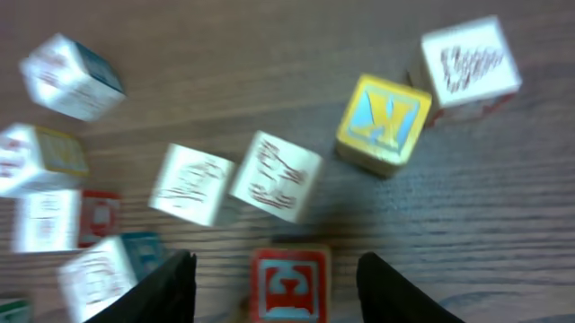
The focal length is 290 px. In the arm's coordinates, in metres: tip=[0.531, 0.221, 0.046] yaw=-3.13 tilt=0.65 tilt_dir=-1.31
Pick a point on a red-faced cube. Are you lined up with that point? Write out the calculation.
Red-faced cube: at (289, 286)
Where the gripper would land if lowered vertically: (293, 259)
Gap right in the picture ≈ -0.002 m
Gap up in the picture ≈ -0.010 m
Picture right, in the arm's axes = (cos(yaw), sin(yaw)) = (cos(-3.13), sin(-3.13)) = (-1.000, -0.012)
Picture up, in the arm's axes = (-sin(yaw), cos(yaw)) = (0.012, -1.000)
Move = gap right × picture right + gap up × picture up = -0.002 × (-1.000, -0.012) + (-0.010) × (0.012, -1.000) = (0.002, 0.010) m
New position = tip + move = (0.531, 0.221) + (0.002, 0.010) = (0.533, 0.231) m
Length of the move = √(0.002² + 0.010²) = 0.010 m
Lined up (within 0.02 m)? 0.010 < 0.02, so yes
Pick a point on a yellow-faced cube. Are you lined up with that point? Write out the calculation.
Yellow-faced cube: at (384, 123)
Where the gripper would land if lowered vertically: (293, 259)
Gap right in the picture ≈ 0.037 m
Gap up in the picture ≈ 0.053 m
Picture right, in the arm's axes = (cos(yaw), sin(yaw)) = (cos(-3.13), sin(-3.13)) = (-1.000, -0.012)
Picture up, in the arm's axes = (-sin(yaw), cos(yaw)) = (0.012, -1.000)
Move = gap right × picture right + gap up × picture up = 0.037 × (-1.000, -0.012) + 0.053 × (0.012, -1.000) = (-0.036, -0.053) m
New position = tip + move = (0.531, 0.221) + (-0.036, -0.053) = (0.495, 0.168) m
Length of the move = √((-0.036)² + (-0.053)²) = 0.064 m
Lined up (within 0.02 m)? 0.064 ≥ 0.02, so no
